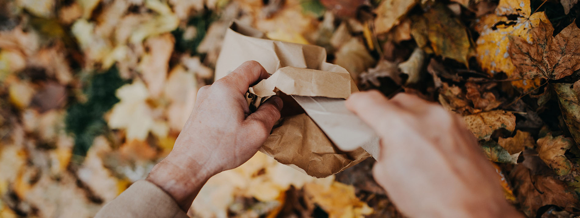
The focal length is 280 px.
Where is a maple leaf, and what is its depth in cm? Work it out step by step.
Location: (135, 113)
Edges: (119, 87), (160, 137)
Size in pixels = sqrt((160 - 119)^2 + (137 - 87)^2) = 65 px
Actual size ≈ 11.7 cm
Depth = focal length * actual size / size in pixels = 280 * 11.7 / 65 = 50.4 cm
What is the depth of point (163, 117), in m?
0.512
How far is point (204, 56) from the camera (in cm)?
51.5
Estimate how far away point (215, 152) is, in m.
0.259
